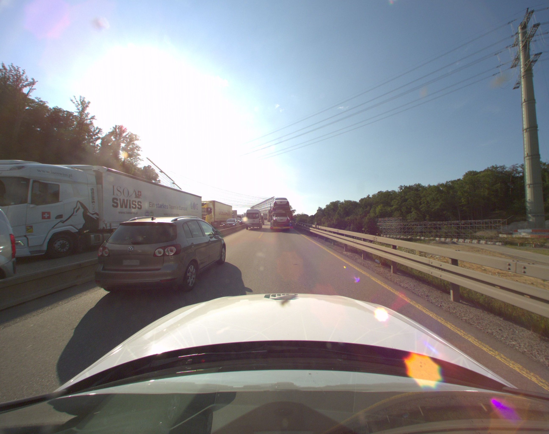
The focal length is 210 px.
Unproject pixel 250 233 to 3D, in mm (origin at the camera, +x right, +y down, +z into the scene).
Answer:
(-2842, 1744, 20572)

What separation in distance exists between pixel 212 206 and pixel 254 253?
844 inches

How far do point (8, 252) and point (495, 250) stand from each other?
88618 mm

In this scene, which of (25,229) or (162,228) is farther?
(25,229)

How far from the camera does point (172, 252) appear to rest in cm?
384

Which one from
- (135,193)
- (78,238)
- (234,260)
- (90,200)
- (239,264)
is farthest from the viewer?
(135,193)

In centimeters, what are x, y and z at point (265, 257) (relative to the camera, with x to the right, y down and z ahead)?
(-51, 159, 791)

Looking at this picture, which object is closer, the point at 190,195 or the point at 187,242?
the point at 187,242

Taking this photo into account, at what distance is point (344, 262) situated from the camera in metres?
6.81

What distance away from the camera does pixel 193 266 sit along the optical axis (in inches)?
176

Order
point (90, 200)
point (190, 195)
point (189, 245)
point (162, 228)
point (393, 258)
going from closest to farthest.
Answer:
point (162, 228), point (189, 245), point (393, 258), point (90, 200), point (190, 195)

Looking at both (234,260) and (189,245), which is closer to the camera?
(189,245)

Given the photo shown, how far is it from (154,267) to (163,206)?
13580mm

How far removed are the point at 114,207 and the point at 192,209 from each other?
33.0 ft

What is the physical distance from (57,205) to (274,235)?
44.0 ft

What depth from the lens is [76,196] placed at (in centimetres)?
868

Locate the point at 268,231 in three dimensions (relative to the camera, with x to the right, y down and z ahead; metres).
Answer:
(-1.05, 1.72, 22.50)

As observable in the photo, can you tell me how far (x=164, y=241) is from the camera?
11.7 feet

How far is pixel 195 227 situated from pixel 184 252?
1.24 m

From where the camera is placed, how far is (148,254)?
3513 mm

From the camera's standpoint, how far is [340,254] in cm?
837

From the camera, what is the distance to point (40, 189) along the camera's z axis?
25.5 ft

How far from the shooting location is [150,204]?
45.5 feet
